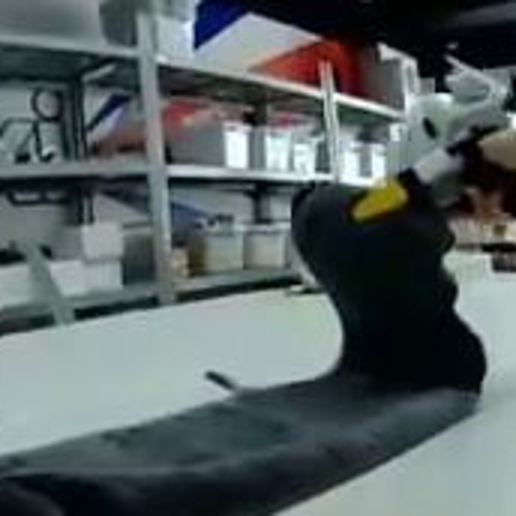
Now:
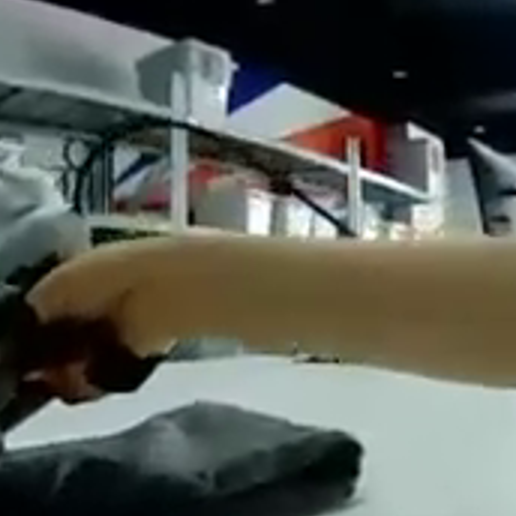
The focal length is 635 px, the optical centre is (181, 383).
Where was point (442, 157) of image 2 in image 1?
[416, 76]
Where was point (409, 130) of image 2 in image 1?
[381, 51]
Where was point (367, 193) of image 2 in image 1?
[343, 116]
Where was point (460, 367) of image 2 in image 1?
moved
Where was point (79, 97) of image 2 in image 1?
[43, 47]
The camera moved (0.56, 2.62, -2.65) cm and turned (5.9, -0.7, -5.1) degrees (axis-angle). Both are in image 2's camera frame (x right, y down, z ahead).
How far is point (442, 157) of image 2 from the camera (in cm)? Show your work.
Same point in image 1: (416, 76)
Lens distortion: too large to triangulate
Depth ≈ 537.7 cm
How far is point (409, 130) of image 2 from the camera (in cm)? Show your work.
Same point in image 1: (381, 51)
Lens distortion: too large to triangulate
Depth ≈ 512.4 cm
